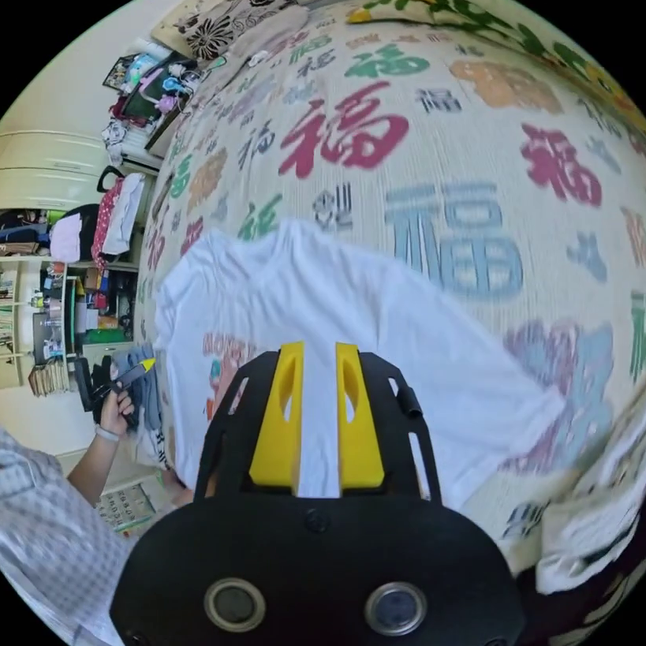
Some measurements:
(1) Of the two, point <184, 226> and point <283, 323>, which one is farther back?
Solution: Point <184, 226>.
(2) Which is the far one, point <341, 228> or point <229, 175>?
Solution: Point <229, 175>.
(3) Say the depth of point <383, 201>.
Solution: 273 millimetres.
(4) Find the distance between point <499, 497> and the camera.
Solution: 171 millimetres.
